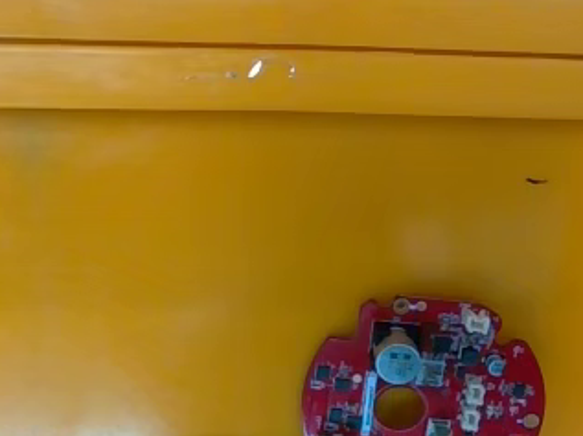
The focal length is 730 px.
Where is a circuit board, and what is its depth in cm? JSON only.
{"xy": [458, 405], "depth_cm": 27.3}
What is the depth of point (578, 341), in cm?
28.3
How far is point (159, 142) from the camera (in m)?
0.24
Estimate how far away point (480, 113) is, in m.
0.18
